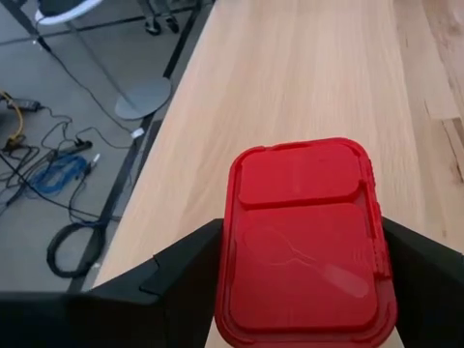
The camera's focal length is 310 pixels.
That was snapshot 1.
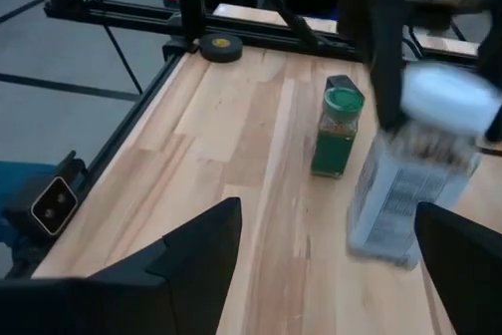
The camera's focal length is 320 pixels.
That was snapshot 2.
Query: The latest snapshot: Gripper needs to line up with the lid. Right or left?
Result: Right.
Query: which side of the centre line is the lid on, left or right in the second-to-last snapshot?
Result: Right.
